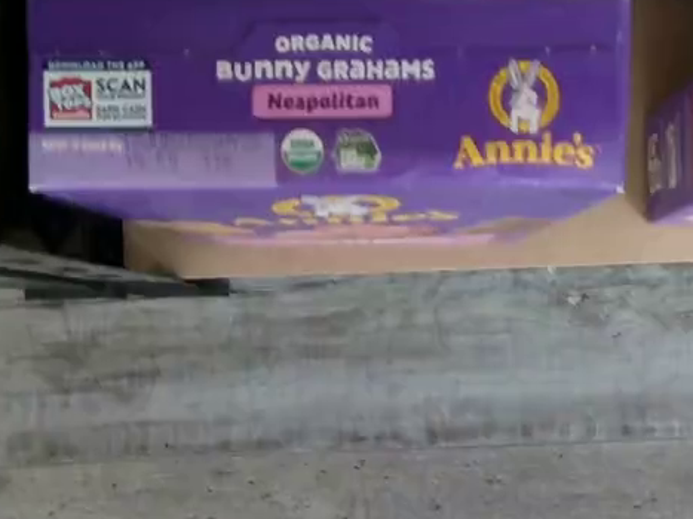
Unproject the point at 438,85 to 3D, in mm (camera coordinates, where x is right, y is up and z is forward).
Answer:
(21, 39, 203)

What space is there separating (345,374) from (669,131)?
0.205m

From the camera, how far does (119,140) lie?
0.681 ft

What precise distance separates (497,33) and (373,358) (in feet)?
0.943

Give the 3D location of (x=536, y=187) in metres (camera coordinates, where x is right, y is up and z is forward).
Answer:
(0.044, 0.017, 0.206)

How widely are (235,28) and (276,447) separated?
0.304 meters

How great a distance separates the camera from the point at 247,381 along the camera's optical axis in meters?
0.475

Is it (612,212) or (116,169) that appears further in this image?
(612,212)

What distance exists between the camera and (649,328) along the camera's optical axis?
460 mm

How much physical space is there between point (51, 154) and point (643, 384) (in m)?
0.344

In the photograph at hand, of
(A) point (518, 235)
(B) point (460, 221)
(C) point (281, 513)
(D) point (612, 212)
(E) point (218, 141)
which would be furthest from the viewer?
(C) point (281, 513)

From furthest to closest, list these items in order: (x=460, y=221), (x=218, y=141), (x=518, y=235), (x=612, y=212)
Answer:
(x=612, y=212) > (x=518, y=235) > (x=460, y=221) > (x=218, y=141)

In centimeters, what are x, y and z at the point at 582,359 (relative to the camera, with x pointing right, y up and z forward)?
(12.3, -5.2, 46.1)

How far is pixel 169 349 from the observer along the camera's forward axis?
1.577ft

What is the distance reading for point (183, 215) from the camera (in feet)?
0.852

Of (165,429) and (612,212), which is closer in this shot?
(612,212)

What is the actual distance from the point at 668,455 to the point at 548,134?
0.307 meters

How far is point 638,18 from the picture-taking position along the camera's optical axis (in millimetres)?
398

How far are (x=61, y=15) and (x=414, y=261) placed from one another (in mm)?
223

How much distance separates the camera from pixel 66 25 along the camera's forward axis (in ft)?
0.688

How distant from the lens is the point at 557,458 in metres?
0.457

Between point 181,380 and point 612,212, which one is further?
point 181,380

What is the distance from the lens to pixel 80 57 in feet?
0.685
